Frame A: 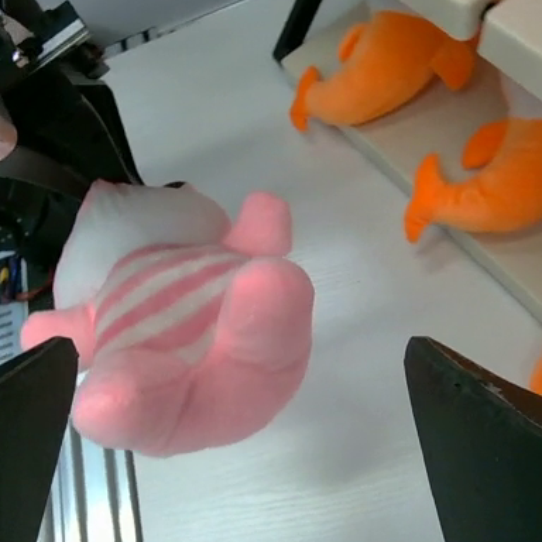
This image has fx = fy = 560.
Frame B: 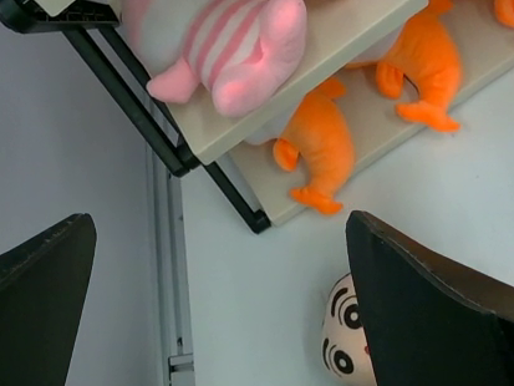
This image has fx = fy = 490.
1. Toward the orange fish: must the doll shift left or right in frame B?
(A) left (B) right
(B)
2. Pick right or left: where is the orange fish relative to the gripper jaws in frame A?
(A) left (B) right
(B)
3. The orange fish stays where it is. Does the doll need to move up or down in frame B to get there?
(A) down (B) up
(A)
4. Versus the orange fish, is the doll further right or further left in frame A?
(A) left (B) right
(A)
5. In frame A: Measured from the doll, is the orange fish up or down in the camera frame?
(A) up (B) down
(A)
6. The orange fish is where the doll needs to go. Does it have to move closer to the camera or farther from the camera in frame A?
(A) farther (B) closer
(A)
